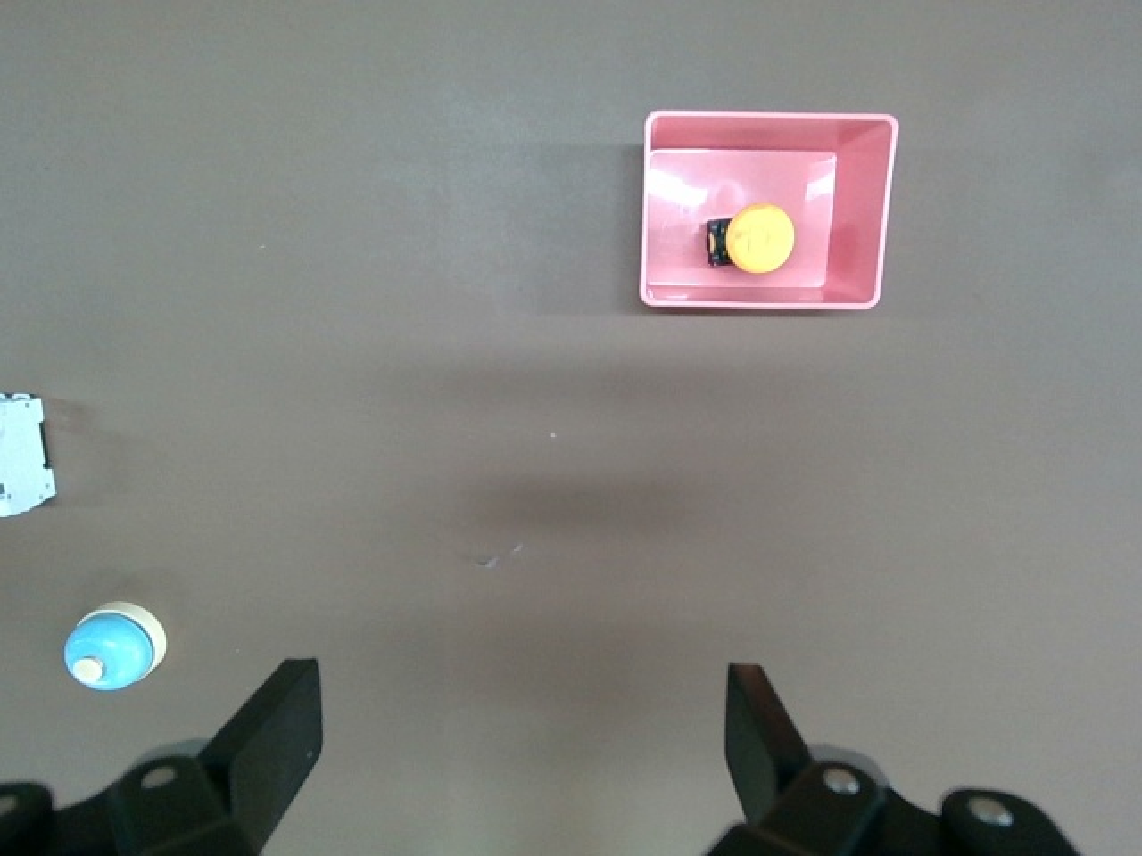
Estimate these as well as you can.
The span of the yellow cap from edge to edge is 4 cm.
From where the picture was taken, the pink bin is about 46 cm away.
